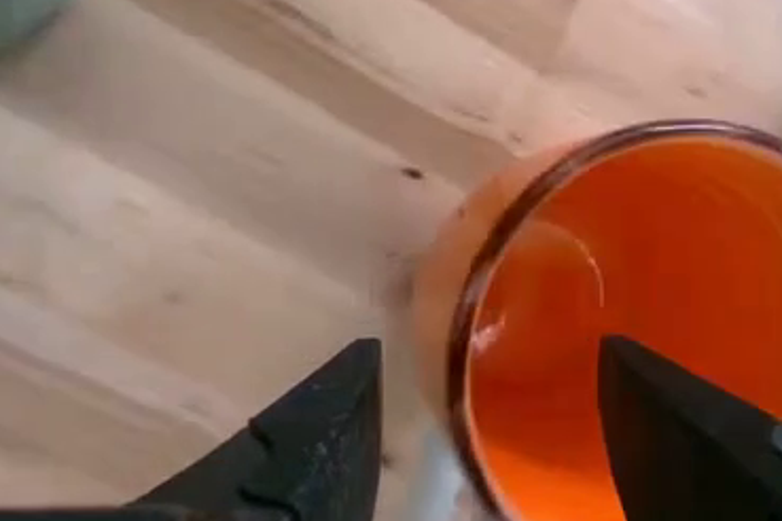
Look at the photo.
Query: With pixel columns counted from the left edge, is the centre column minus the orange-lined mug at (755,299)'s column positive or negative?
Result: negative
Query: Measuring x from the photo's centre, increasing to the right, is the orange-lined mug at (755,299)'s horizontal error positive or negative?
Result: positive
